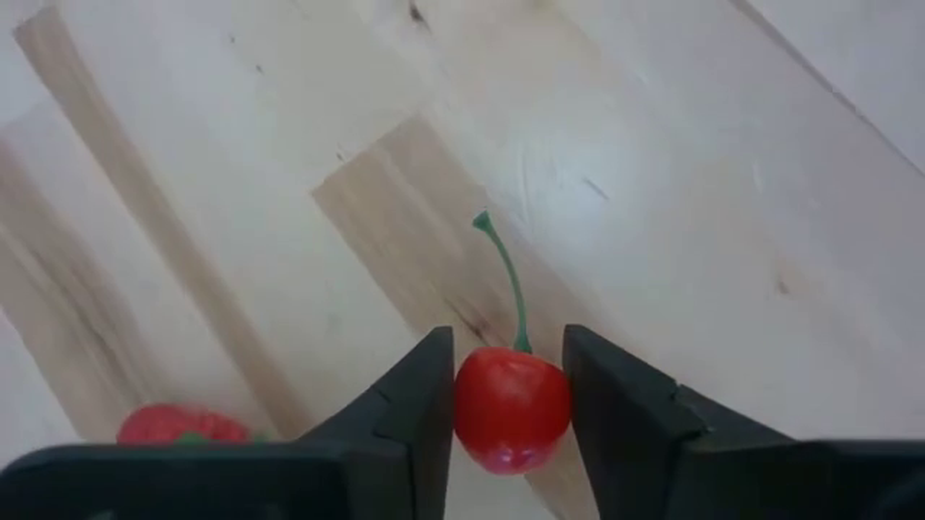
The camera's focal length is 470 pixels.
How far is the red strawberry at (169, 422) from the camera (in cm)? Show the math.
Real span ~ 2.6 cm
Opposite edges: (123, 424), (235, 421)
Apparent span = sqrt((235 - 123)**2 + (424 - 421)**2) = 112 px
Depth = focal length * real span / apparent span = 470 * 2.6 / 112 = 10.9 cm
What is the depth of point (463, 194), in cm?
13.0
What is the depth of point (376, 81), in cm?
13.6
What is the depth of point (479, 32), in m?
0.14
